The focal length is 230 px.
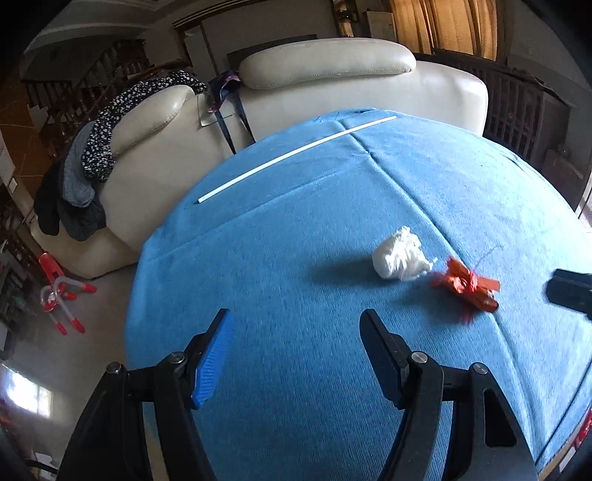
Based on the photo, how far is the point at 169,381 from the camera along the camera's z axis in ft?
0.19

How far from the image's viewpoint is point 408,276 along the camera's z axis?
19.7 cm

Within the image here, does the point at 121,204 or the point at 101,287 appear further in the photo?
the point at 101,287

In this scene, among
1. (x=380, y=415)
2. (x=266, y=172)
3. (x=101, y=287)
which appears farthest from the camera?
(x=101, y=287)

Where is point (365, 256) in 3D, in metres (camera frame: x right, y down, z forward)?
(0.076, 0.003, 0.240)

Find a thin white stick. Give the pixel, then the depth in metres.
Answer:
(296, 151), 0.440 metres

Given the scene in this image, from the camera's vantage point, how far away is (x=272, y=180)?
38.2 centimetres

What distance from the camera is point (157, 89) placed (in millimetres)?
488

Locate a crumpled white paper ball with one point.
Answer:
(400,258)

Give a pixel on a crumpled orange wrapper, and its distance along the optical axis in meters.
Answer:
[467,286], 0.165 meters

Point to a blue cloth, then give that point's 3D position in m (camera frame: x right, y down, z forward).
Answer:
[296,407], at (0.001, 0.125, 0.155)

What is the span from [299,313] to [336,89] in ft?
2.00

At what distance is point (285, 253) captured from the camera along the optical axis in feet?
0.87

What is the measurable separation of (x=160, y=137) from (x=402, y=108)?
759 mm

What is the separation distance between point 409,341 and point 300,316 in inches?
4.10

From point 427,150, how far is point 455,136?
16.2 centimetres

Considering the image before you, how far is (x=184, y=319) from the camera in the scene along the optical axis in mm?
231

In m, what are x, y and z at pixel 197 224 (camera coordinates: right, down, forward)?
(-0.159, -0.048, 0.345)

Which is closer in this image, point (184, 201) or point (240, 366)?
point (240, 366)

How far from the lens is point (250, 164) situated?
0.45 metres

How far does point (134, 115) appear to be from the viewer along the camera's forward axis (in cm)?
47.3
